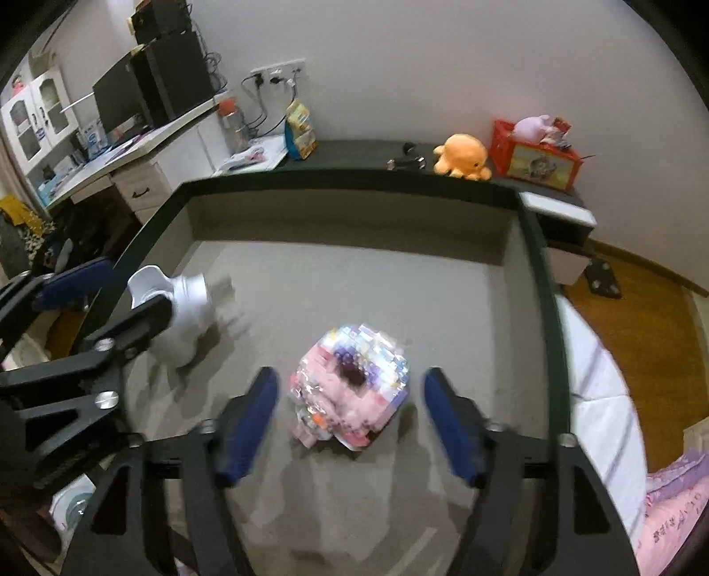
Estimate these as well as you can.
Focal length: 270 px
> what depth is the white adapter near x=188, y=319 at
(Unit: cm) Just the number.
13.3
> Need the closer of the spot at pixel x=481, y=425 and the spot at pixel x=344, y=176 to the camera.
spot at pixel x=481, y=425
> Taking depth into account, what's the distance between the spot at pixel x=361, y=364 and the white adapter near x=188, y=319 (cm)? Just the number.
9.7
